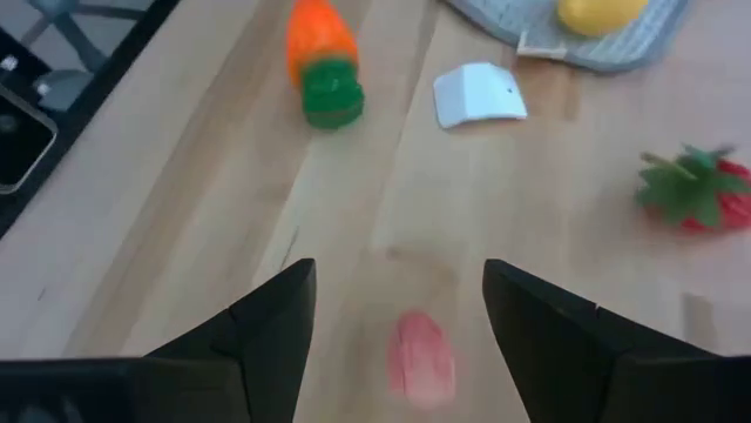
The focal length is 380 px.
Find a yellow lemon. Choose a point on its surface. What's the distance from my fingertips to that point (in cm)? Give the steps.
Where the fingertips would meet: pixel (410, 276), depth ≈ 10.9 cm
Yellow lemon: pixel (593, 18), depth ≈ 19.7 cm
Forward = object depth - fingertip depth = 19.7 - 10.9 = 8.8 cm
Right of the fingertips ≈ 10.4 cm
Down from the fingertips ≈ -11.9 cm
Distance = √(forward² + right² + down²) = √(8.8² + 10.4² + (-11.9)²) = 18.1 cm
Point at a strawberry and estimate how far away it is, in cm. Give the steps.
Position in the image: (695, 193)
Edges: (694, 148), (694, 230)
Apparent span = 230 - 148 = 82 px
Actual span ≈ 3.5 cm
Distance from the camera = focal length × actual span / apparent span = 380 × 3.5 / 82 = 16.2 cm
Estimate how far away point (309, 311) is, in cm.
9.0
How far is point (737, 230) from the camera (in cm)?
16.2
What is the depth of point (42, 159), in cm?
20.7
